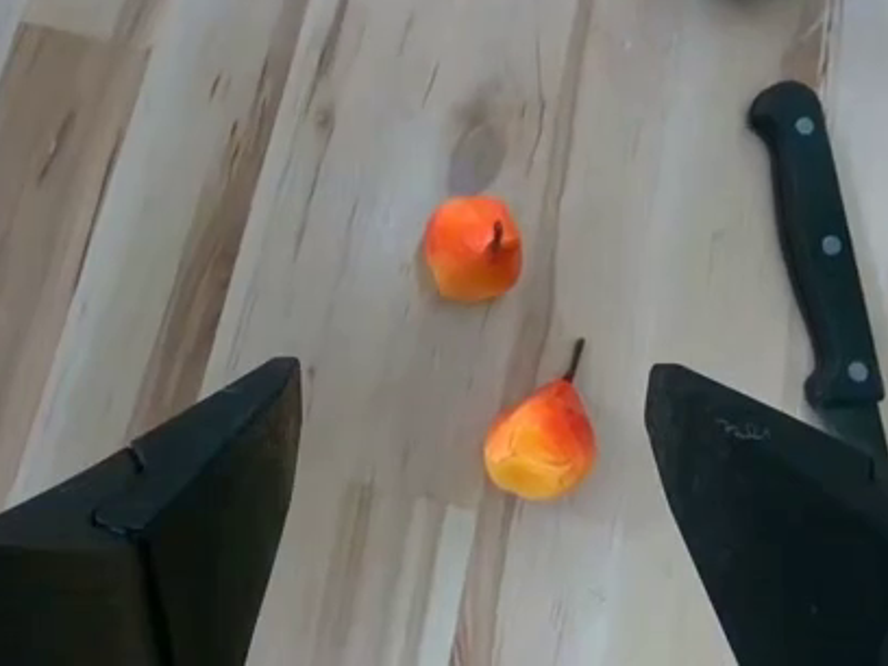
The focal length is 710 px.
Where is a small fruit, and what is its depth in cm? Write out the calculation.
Position in the image: (471, 231)
Endpoints: (466, 199), (479, 298)
Size in pixels = √((479 - 466)² + (298 - 199)²) = 100 px
Physical size ≈ 2.9 cm
Distance = focal length · physical size / size in pixels = 710 · 2.9 / 100 = 20.6 cm
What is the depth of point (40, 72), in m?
0.22
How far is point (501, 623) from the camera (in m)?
0.20
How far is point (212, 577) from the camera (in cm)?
7.3
